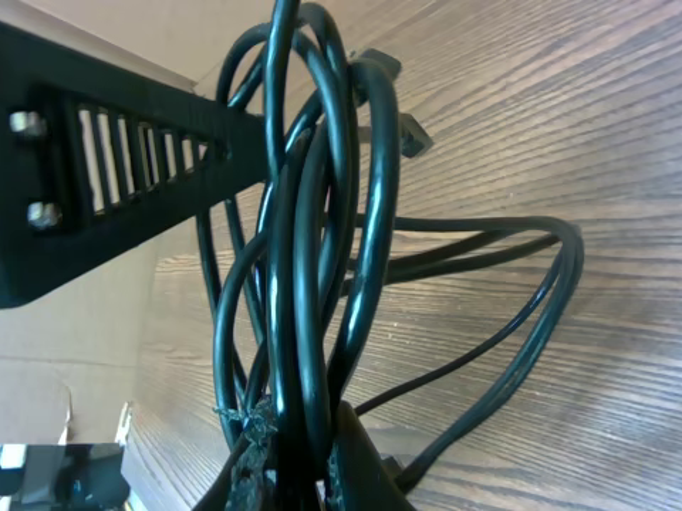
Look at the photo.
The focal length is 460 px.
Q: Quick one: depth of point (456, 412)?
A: 327 millimetres
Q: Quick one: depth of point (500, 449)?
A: 297 millimetres
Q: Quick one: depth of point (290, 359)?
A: 86 millimetres
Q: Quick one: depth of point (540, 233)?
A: 304 millimetres
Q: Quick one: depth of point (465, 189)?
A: 358 millimetres
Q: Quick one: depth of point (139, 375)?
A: 895 millimetres
